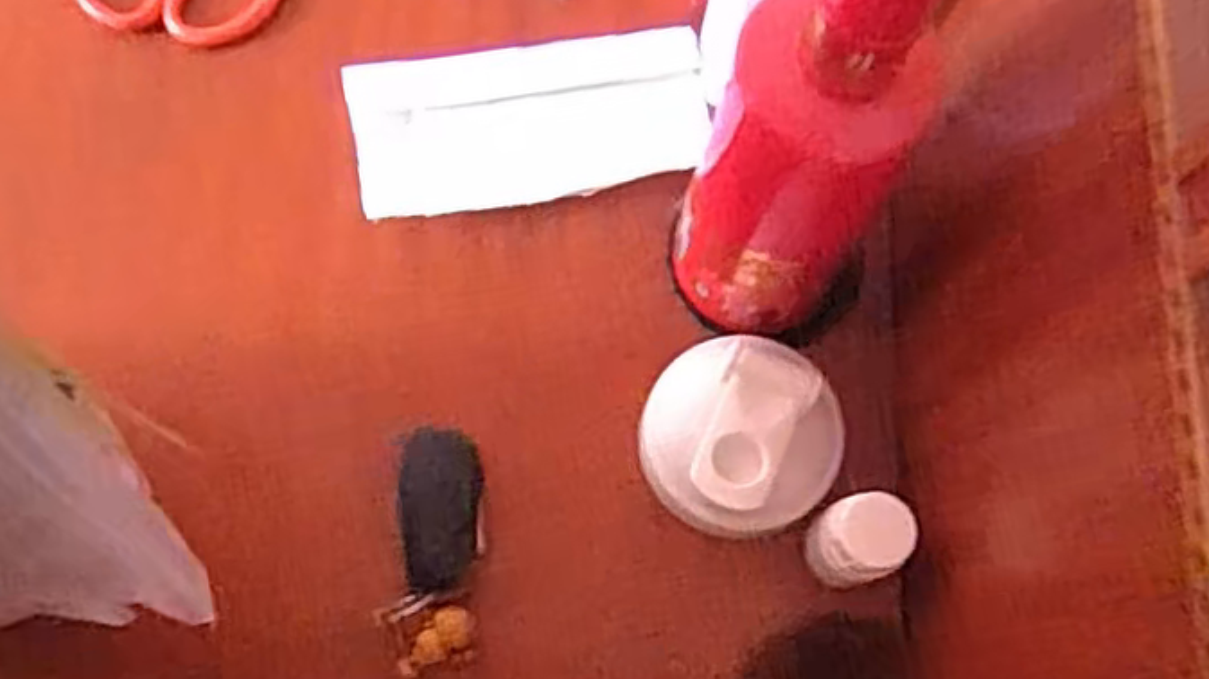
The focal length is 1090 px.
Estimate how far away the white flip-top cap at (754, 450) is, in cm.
48.5
